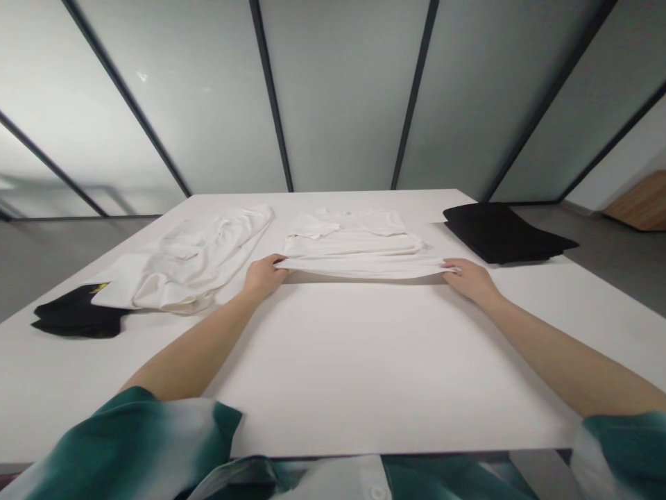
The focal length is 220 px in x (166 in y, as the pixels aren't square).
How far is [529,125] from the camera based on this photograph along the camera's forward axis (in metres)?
1.781

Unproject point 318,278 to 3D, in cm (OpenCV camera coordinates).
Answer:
(-3.1, 7.8, 44.9)

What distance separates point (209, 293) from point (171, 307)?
0.090m

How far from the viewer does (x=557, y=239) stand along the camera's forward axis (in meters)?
0.531

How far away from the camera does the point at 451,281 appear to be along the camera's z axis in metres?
0.427

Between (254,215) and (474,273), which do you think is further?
(254,215)

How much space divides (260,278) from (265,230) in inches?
12.39

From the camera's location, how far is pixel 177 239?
61.6 cm

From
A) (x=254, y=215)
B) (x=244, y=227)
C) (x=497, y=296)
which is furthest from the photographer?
(x=254, y=215)

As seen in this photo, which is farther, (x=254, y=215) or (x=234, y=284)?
(x=254, y=215)

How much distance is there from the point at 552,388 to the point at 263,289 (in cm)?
46.5

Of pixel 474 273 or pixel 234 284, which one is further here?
pixel 234 284

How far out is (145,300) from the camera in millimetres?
405

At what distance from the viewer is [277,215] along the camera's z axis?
0.757m

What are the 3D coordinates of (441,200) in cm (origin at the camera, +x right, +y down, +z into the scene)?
(43.0, -26.0, 86.2)

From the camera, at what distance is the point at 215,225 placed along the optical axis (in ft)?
2.251

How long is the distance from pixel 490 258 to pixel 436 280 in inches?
8.62

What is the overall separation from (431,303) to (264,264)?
330mm

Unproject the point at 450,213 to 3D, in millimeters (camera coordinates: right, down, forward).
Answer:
(371, -153, 682)

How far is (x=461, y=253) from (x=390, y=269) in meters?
0.231

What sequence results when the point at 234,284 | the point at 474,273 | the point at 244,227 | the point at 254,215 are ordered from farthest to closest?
the point at 254,215 → the point at 244,227 → the point at 234,284 → the point at 474,273

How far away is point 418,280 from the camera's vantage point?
43.4cm

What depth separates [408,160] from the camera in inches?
77.49
